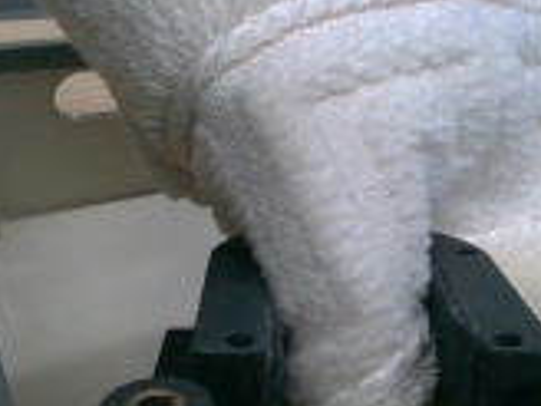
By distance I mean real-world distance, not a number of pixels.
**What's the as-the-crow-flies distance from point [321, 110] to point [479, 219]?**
4.7 cm

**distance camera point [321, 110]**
8.8 cm

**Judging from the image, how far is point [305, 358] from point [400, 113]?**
3.4 cm

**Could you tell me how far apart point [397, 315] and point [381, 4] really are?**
4.0 cm

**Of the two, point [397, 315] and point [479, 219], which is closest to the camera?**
Point [397, 315]

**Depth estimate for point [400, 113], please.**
9.3 cm

